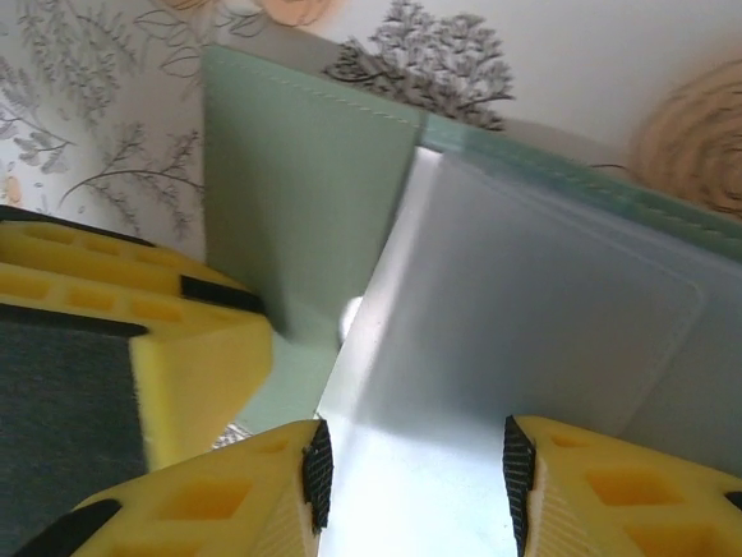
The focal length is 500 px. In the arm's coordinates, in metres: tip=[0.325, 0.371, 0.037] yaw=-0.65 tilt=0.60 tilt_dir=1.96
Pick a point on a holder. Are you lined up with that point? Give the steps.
Holder: at (307, 201)
Where the gripper would land if lowered straight down: (455, 405)
Offset right in the picture ≈ -0.038 m
Offset up in the picture ≈ 0.043 m
Picture right, in the arm's axes = (cos(yaw), sin(yaw)) = (cos(-0.65), sin(-0.65)) = (0.796, -0.605)
Picture up, in the arm's axes = (-sin(yaw), cos(yaw)) = (0.605, 0.796)
Move = offset right · picture right + offset up · picture up = -0.038 · (0.796, -0.605) + 0.043 · (0.605, 0.796) = (-0.004, 0.057) m
New position = tip + move = (0.325, 0.371) + (-0.004, 0.057) = (0.321, 0.428) m
Length of the move = √((-0.004)² + 0.057²) = 0.057 m
Lined up (within 0.02 m)? 0.057 ≥ 0.02, so no
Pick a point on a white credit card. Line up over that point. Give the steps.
White credit card: at (511, 326)
Where the gripper would land if lowered straight down: (455, 405)
Offset right in the picture ≈ 0.012 m
Offset up in the picture ≈ 0.019 m
Picture right, in the arm's axes = (cos(yaw), sin(yaw)) = (cos(-0.65), sin(-0.65)) = (0.796, -0.605)
Picture up, in the arm's axes = (-sin(yaw), cos(yaw)) = (0.605, 0.796)
Move = offset right · picture right + offset up · picture up = 0.012 · (0.796, -0.605) + 0.019 · (0.605, 0.796) = (0.021, 0.008) m
New position = tip + move = (0.325, 0.371) + (0.021, 0.008) = (0.346, 0.379) m
Length of the move = √(0.021² + 0.008²) = 0.022 m
Lined up before moving (within 0.02 m)? 0.022 ≥ 0.02, so no
